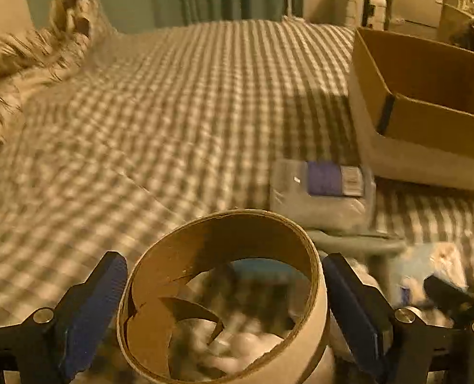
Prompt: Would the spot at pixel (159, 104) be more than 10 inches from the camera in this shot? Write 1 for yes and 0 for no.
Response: 1

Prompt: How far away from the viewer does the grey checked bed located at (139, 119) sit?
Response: 36.8 centimetres

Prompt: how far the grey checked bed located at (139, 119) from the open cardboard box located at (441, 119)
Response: 34.9 centimetres

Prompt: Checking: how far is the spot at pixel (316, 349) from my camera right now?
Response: 8.2 centimetres

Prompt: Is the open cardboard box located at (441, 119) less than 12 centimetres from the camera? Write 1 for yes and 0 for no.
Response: 0

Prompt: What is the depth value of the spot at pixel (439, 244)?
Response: 21.4 centimetres

